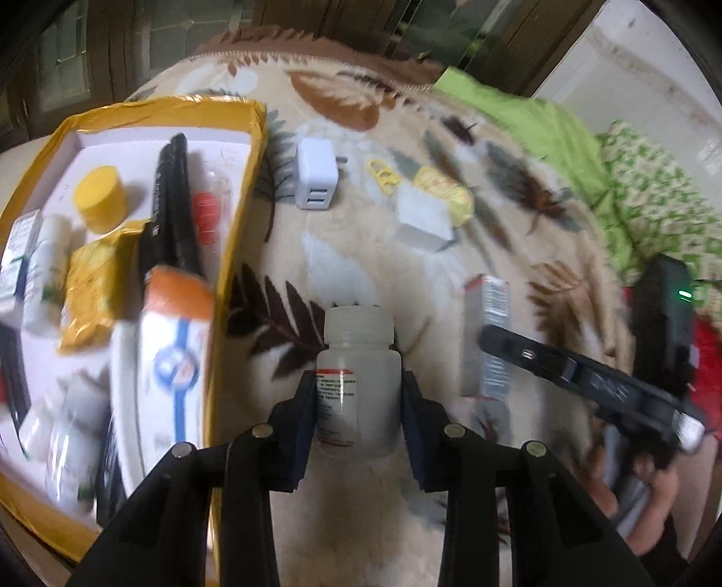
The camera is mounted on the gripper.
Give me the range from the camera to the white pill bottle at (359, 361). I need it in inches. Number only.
4.0
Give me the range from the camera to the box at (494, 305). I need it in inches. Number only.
7.6
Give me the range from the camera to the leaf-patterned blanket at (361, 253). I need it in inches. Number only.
7.8
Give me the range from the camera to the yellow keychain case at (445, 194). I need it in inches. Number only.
9.2
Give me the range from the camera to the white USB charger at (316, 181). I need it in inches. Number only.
6.7
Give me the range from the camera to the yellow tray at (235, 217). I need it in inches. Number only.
5.0
